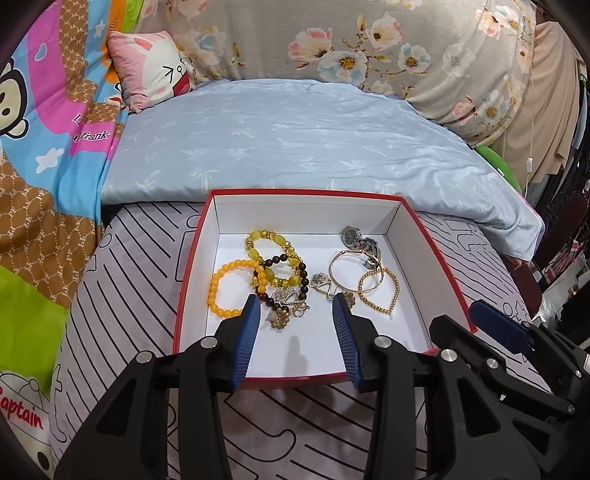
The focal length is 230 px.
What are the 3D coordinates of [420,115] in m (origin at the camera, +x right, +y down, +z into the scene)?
(0.634, -0.627, 0.890)

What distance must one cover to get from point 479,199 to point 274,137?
0.463 m

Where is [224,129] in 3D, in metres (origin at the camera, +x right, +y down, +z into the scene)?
(-0.145, -0.227, 0.411)

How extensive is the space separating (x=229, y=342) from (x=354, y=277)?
0.188m

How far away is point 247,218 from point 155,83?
27.86 inches

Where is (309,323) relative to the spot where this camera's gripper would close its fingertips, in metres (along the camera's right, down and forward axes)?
(0.014, 0.043, 0.071)

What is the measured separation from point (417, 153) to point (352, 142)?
186mm

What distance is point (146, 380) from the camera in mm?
52

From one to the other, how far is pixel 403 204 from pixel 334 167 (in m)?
0.132

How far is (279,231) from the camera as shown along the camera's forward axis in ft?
0.901

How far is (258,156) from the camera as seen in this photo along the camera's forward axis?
1.113ft

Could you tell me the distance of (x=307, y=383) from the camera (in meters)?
0.129

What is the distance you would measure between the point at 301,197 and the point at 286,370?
17.4 cm

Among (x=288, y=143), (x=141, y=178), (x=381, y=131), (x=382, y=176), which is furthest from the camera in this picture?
(x=381, y=131)

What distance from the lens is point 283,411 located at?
0.469ft

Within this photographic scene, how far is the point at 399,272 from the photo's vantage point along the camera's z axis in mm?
255

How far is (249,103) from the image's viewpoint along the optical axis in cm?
57.5

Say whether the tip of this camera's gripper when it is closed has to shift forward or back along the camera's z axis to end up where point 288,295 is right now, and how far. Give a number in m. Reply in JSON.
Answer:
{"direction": "forward", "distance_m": 0.086}

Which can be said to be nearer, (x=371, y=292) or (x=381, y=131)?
(x=371, y=292)

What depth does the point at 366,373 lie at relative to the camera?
64mm

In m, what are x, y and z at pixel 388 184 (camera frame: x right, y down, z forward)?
(0.143, -0.085, 0.323)

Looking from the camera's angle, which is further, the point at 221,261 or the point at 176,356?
the point at 221,261

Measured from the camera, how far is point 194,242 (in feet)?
0.574

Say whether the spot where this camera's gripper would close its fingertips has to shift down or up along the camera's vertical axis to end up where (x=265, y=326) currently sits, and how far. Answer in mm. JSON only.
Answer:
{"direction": "down", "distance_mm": 44}

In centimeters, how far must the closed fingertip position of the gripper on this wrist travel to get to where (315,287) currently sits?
10.2

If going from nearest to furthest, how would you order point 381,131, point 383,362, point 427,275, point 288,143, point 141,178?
point 383,362, point 427,275, point 141,178, point 288,143, point 381,131

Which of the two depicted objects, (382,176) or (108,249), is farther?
(382,176)
